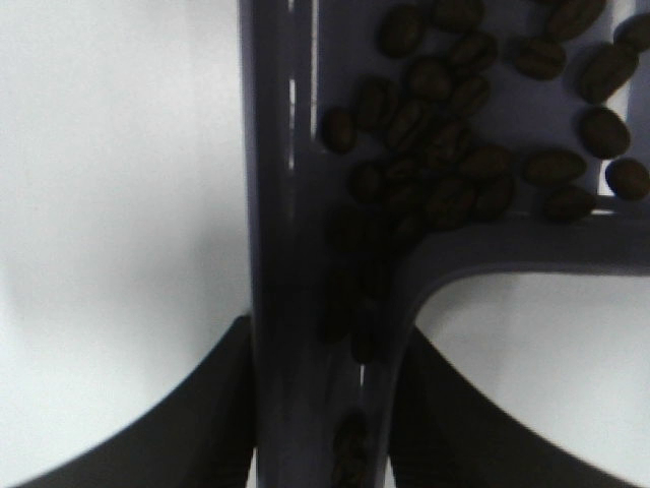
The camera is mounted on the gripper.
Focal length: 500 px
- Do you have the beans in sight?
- yes
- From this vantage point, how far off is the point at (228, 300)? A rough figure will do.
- Its depth is about 5 inches.
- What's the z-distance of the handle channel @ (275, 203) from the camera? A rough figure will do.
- I'd estimate 5 inches.
